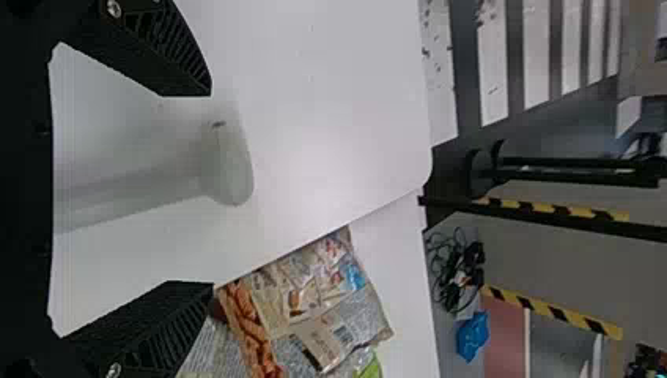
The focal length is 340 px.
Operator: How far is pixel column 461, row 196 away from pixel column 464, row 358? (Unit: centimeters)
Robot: Estimated: 108.9 cm.
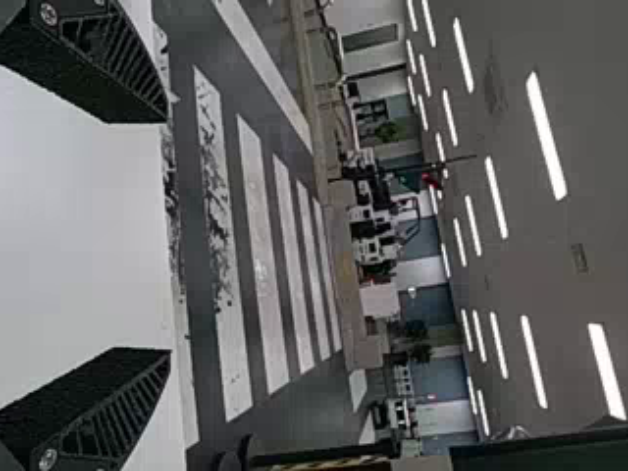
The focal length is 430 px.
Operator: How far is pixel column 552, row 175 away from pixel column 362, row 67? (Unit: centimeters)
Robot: Estimated: 1207.8 cm.
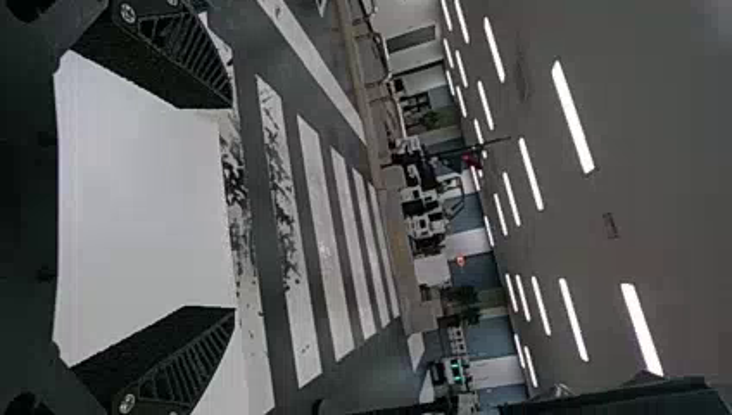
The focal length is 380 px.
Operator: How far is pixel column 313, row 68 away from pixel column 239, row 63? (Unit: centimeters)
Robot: Estimated: 203.3 cm.
